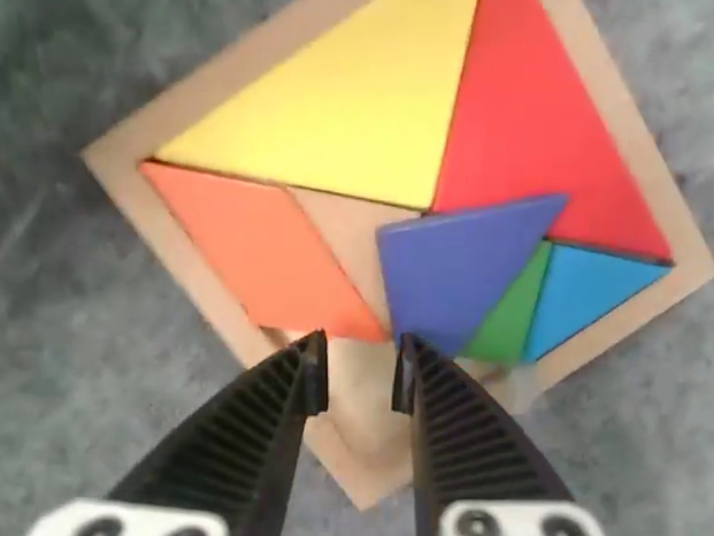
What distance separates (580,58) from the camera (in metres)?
0.130

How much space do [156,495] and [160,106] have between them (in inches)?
3.38

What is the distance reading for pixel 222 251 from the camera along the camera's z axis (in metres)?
0.130

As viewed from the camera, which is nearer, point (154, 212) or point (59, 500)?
point (154, 212)

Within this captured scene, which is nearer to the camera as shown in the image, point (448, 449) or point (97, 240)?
point (448, 449)

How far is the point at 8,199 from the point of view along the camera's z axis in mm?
131

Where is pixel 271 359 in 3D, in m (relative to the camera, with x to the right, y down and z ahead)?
(-0.018, 0.020, 0.112)

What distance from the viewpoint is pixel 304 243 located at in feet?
0.431

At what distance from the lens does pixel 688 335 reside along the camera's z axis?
0.160m

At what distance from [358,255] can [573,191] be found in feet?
0.190

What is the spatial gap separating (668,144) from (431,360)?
9.4 cm

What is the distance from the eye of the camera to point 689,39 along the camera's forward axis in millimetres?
142

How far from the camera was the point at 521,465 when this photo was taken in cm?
8.9

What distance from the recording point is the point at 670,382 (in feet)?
0.535

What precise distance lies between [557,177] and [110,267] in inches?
4.65

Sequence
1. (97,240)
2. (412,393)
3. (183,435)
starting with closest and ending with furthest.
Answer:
1. (183,435)
2. (412,393)
3. (97,240)

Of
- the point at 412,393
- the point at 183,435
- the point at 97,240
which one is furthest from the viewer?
the point at 97,240

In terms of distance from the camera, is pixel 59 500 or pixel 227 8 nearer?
pixel 227 8

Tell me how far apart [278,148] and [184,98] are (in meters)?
0.025

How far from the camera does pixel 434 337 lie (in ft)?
0.454

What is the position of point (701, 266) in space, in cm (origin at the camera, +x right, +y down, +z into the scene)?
(9.5, -0.1, 14.6)

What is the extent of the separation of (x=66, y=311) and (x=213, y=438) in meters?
0.072

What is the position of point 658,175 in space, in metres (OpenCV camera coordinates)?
(0.079, -0.024, 0.139)
